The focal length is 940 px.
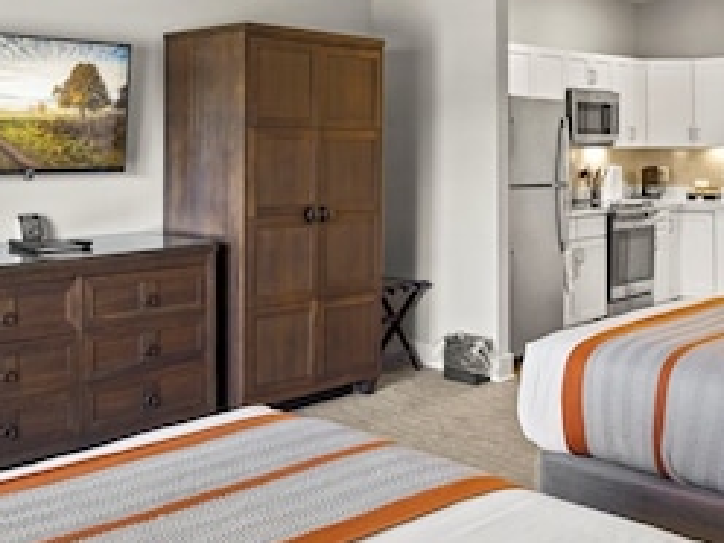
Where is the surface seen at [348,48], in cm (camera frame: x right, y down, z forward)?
(-8, -121, 507)

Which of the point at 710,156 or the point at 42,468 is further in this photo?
the point at 710,156

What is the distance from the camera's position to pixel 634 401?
3163 mm

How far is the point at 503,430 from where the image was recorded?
191 inches

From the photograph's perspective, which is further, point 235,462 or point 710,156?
point 710,156

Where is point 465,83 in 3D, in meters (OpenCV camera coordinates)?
(0.59, -1.13, 5.72)

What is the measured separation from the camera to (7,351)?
11.8 feet

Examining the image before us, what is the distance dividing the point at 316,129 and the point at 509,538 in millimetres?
3442

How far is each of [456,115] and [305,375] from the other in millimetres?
1880

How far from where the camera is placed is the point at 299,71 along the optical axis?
477 centimetres

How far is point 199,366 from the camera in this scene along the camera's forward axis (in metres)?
4.46

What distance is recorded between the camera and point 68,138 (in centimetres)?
433

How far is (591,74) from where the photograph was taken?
7.67 m

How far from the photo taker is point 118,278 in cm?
403

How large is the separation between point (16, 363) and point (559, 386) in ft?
6.60

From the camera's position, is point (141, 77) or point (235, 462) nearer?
point (235, 462)

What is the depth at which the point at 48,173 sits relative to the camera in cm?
430

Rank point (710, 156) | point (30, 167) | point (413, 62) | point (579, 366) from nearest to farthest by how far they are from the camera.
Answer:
point (579, 366)
point (30, 167)
point (413, 62)
point (710, 156)

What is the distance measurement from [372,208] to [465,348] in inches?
40.9

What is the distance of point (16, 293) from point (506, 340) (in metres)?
3.12

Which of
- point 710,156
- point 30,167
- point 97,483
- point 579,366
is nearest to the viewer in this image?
point 97,483

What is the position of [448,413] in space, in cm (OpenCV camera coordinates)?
(40, 70, 509)

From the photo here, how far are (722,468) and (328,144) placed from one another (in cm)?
260
